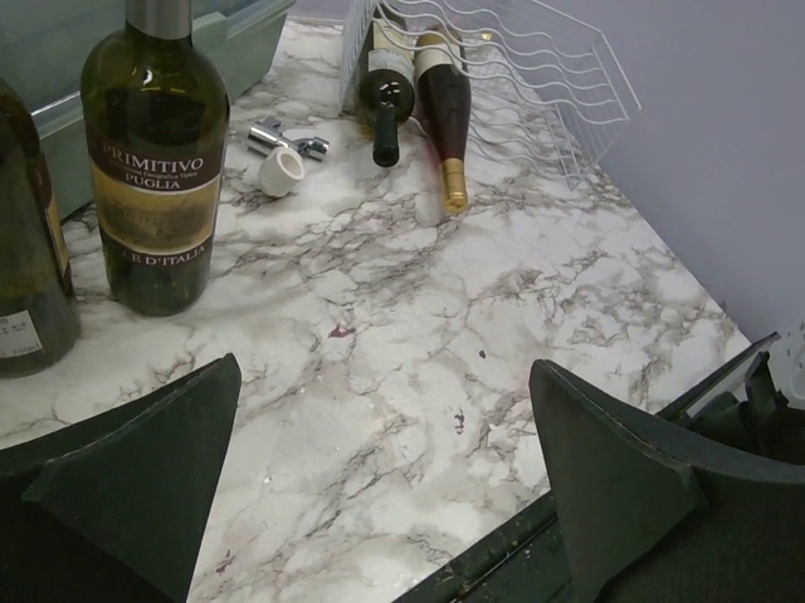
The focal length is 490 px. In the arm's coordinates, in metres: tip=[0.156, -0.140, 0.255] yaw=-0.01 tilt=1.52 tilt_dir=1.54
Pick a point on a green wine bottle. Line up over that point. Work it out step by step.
Green wine bottle: pixel (155, 99)
Spot straight below the gripper: (259, 538)
Error right in the picture ≈ -0.109 m
Error up in the picture ≈ 0.155 m
Picture right, in the arm's axes = (cos(yaw), sin(yaw)) = (cos(-0.01), sin(-0.01)) = (1.000, -0.010)
Picture up, in the arm's axes = (-sin(yaw), cos(yaw)) = (0.010, 1.000)
Move = error right · picture right + error up · picture up = -0.109 · (1.000, -0.010) + 0.155 · (0.010, 1.000) = (-0.107, 0.156) m
New position = tip + move = (0.156, -0.140) + (-0.107, 0.156) = (0.049, 0.016) m
Distance to move = √((-0.107)² + 0.156²) = 0.189 m
Already lined up (within 0.02 m)? 0.189 ≥ 0.02, so no
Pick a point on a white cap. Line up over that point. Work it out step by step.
White cap: pixel (281, 175)
Spot straight below the gripper: (259, 538)
Error right in the picture ≈ -0.041 m, ignoring height (the point only appears right of the landing spot because of the viewpoint)
Error up in the picture ≈ 0.302 m
Picture right, in the arm's axes = (cos(yaw), sin(yaw)) = (cos(-0.01), sin(-0.01)) = (1.000, -0.010)
Picture up, in the arm's axes = (-sin(yaw), cos(yaw)) = (0.010, 1.000)
Move = error right · picture right + error up · picture up = -0.041 · (1.000, -0.010) + 0.302 · (0.010, 1.000) = (-0.038, 0.302) m
New position = tip + move = (0.156, -0.140) + (-0.038, 0.302) = (0.118, 0.162) m
Distance to move = √((-0.038)² + 0.302²) = 0.304 m
Already lined up (within 0.02 m)? 0.304 ≥ 0.02, so no
